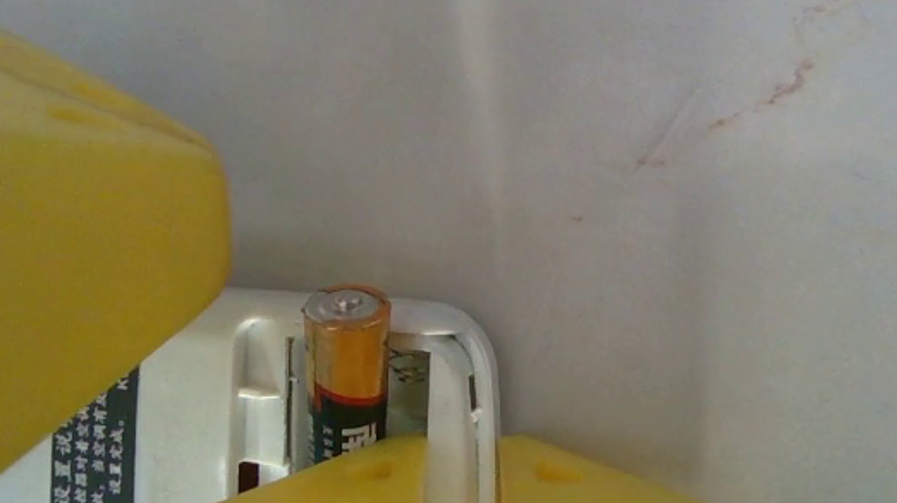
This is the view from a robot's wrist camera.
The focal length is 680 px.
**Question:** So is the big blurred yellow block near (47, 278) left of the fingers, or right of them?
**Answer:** Left

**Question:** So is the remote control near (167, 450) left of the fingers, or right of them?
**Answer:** Left

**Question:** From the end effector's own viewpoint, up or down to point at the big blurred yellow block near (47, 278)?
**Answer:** Up

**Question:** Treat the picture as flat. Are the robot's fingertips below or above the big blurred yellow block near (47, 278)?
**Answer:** Below

